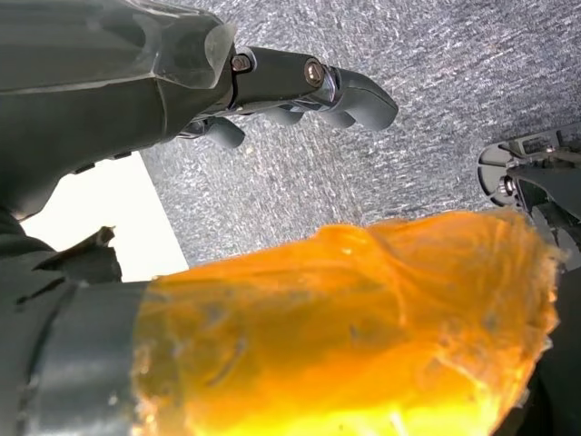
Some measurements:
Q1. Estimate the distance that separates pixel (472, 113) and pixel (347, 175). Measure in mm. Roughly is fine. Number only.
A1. 83

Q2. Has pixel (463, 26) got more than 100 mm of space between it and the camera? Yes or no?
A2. Yes.

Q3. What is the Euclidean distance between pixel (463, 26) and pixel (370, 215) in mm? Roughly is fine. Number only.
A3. 118

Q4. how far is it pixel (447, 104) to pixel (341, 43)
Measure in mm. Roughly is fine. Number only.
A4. 73

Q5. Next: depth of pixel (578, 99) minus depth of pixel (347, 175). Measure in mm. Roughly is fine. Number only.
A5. -81

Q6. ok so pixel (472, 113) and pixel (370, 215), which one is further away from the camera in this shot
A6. pixel (370, 215)

